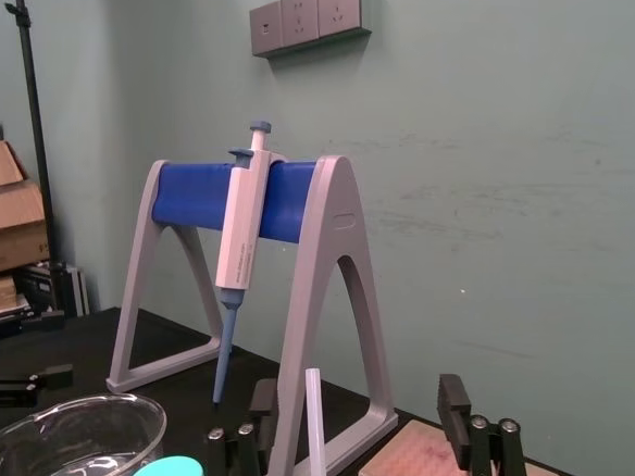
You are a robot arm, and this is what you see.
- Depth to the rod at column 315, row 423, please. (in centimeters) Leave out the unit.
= 18.4
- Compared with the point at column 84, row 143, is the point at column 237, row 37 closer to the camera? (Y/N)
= Y
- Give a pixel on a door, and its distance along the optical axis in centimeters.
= Not in the image
